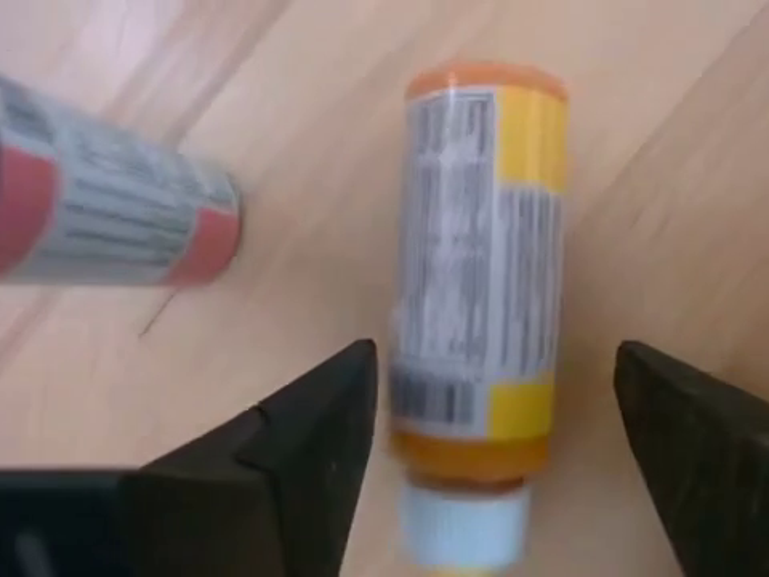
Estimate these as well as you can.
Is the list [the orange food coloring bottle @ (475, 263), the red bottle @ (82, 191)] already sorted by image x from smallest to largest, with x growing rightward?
No.
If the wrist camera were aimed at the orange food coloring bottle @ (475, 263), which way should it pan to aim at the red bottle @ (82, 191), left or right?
Left.
